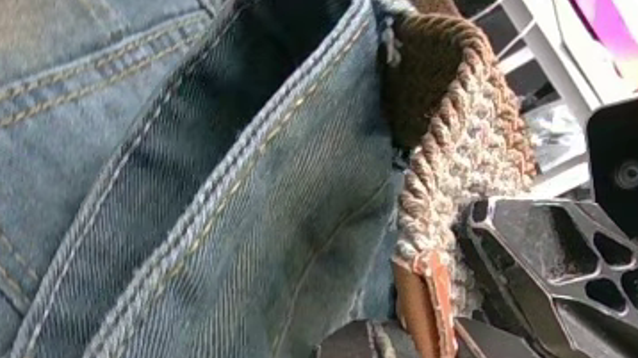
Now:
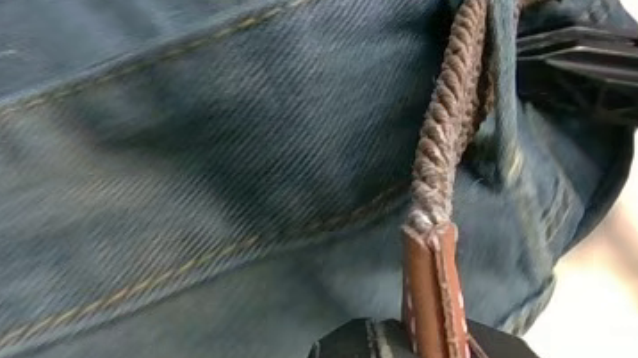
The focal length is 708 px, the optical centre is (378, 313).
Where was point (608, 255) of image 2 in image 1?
out of view
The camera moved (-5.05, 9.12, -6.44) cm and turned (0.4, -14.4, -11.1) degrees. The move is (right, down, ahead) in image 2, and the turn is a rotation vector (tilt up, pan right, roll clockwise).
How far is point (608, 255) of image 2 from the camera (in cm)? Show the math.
Same point in image 1: out of view, so can't triangulate
Depth by eye ≈ 31.7 cm
